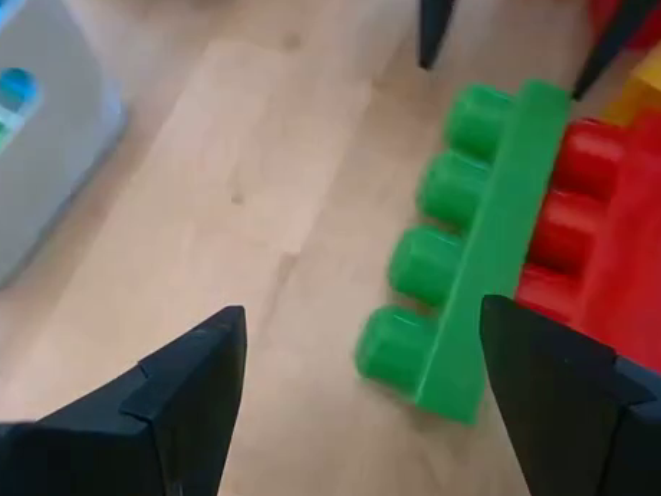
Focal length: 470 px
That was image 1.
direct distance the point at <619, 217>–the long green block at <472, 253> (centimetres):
4.9
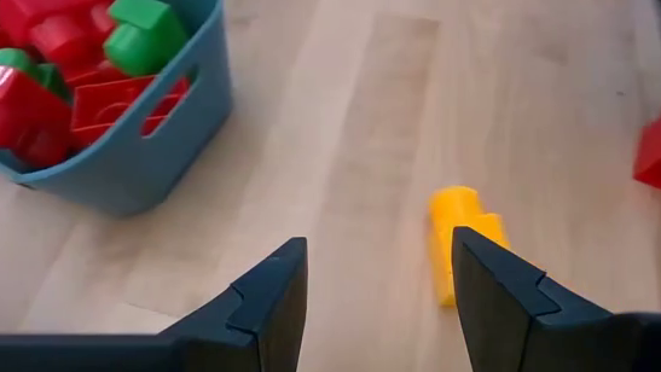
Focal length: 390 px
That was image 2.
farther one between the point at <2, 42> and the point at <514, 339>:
point at <2, 42>
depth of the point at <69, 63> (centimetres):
23.0
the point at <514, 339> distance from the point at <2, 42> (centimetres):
32.8
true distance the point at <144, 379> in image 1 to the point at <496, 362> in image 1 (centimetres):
6.7
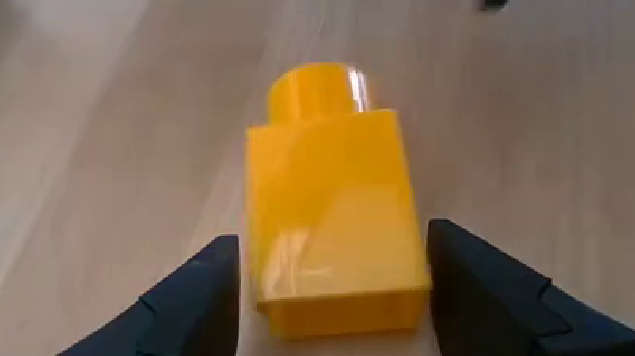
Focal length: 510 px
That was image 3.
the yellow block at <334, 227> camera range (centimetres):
9.8
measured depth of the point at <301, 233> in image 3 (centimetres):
9.7
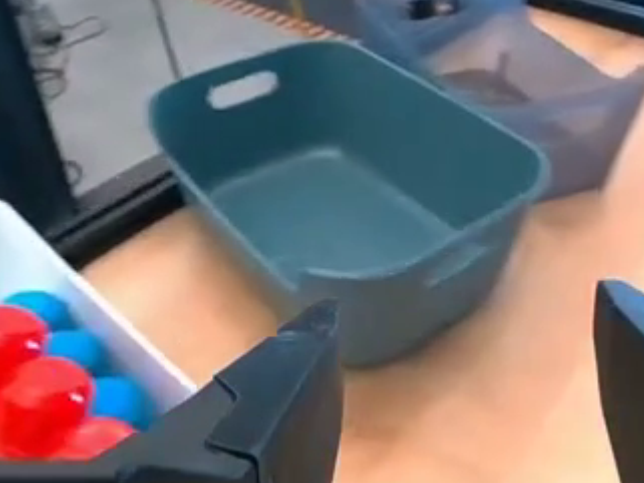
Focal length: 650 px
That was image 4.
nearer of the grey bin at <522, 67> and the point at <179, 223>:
point at <179, 223>
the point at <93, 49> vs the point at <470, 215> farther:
point at <93, 49>
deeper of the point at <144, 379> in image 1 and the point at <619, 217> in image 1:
point at <619, 217> in image 1
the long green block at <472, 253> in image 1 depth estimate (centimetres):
16.4
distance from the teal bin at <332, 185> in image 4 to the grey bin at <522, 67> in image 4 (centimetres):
20.4
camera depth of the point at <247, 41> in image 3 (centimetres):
16.0
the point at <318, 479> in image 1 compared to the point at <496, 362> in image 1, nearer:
point at <496, 362> in image 1
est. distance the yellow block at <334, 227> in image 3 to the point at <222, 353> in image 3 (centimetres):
3.1
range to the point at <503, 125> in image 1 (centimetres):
17.9
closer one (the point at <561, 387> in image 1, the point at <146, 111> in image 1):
point at <561, 387> in image 1
